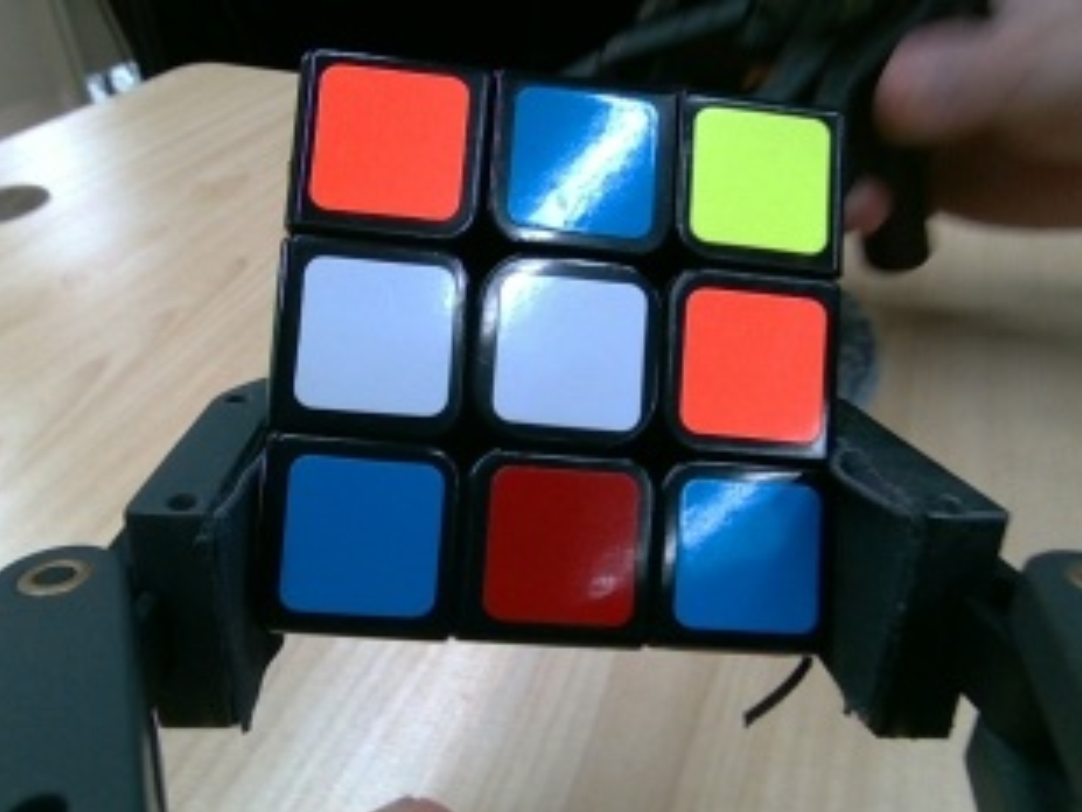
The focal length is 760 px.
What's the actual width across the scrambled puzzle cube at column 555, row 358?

Somewhere near 6.1 centimetres.

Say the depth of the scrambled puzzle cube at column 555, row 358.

Close to 8.3 centimetres.

